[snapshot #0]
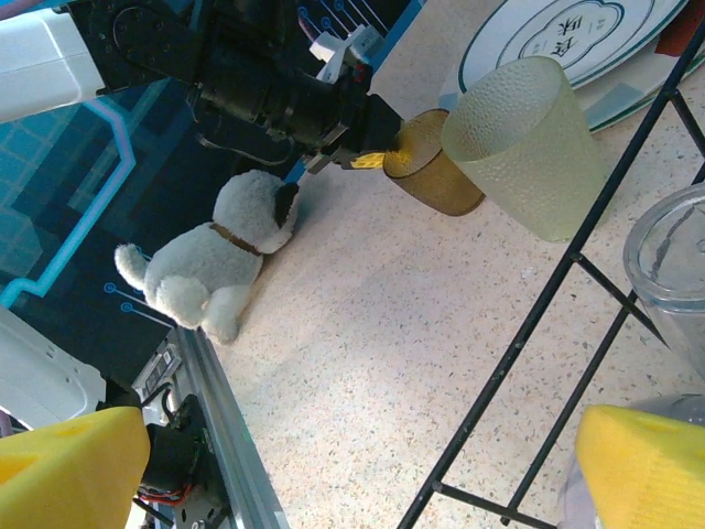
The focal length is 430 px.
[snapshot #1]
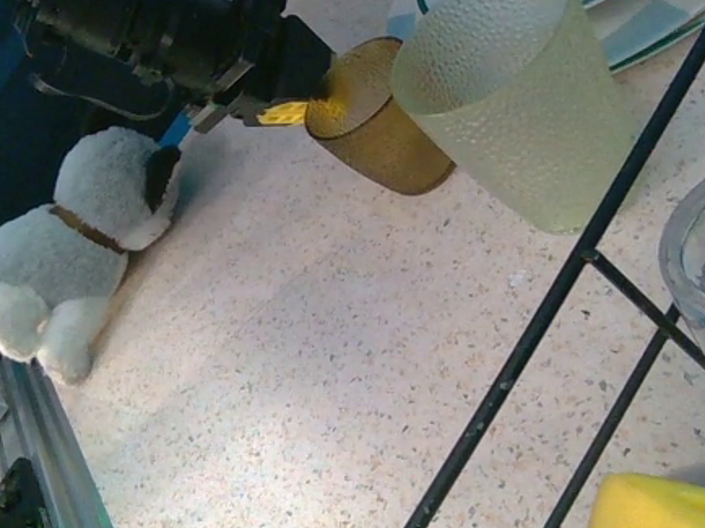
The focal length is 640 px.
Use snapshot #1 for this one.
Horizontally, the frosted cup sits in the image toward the right.
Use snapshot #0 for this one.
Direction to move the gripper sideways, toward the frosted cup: right.
